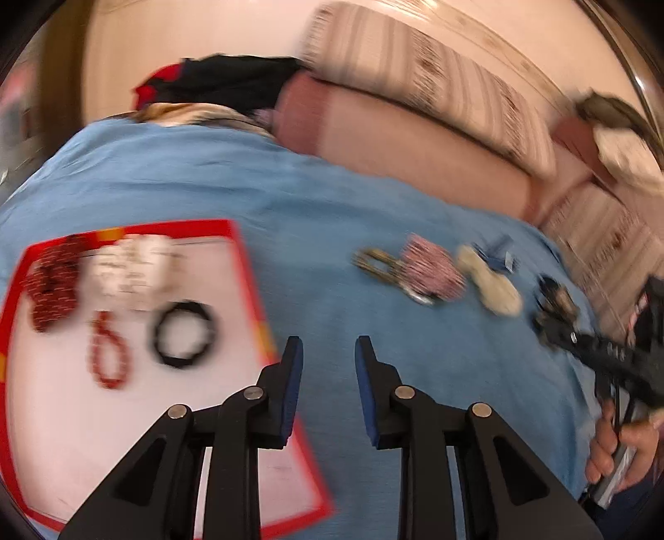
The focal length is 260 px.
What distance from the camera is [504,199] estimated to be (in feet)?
1.908

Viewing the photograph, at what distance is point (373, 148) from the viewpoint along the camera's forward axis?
50.5 cm

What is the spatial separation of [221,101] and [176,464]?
65.0cm

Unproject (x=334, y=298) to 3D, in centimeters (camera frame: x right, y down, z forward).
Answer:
(0.5, 2.0, 25.1)

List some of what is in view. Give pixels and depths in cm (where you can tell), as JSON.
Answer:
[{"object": "red bead bracelet", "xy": [109, 353]}, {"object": "red tray", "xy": [244, 266], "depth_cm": 20.8}]

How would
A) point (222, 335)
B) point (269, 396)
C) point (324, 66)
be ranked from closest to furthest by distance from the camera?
1. point (269, 396)
2. point (222, 335)
3. point (324, 66)

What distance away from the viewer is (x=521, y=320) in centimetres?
32.3

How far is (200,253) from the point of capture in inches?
9.05

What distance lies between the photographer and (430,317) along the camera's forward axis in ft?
0.898

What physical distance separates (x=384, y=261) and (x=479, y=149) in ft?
1.591

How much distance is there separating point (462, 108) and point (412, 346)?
520 mm

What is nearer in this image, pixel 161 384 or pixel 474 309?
pixel 161 384

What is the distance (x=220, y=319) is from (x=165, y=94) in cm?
66.0

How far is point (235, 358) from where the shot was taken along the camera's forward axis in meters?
0.175

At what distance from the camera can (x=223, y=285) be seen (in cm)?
21.5

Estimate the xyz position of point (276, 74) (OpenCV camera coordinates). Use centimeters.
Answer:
(-13.7, -51.6, 48.4)

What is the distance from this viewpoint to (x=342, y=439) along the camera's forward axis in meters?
0.161

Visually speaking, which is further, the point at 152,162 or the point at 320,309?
the point at 152,162
